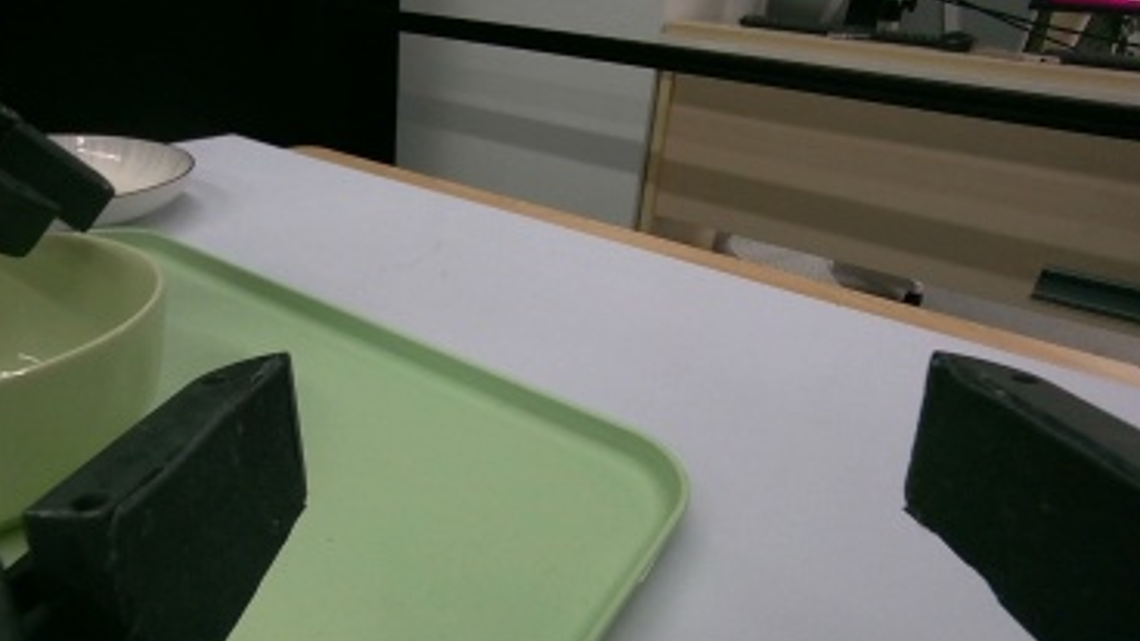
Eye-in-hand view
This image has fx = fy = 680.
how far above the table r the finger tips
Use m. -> The tool tip's height over the table is 0.103m.
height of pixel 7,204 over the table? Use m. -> Relative to the table, the height of pixel 7,204 is 0.084m.
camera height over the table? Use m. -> The lens's height over the table is 0.158m.
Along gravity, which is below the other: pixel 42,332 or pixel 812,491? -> The one that's lower is pixel 812,491.
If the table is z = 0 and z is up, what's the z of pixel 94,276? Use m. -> Relative to the table, the height of pixel 94,276 is 0.051m.
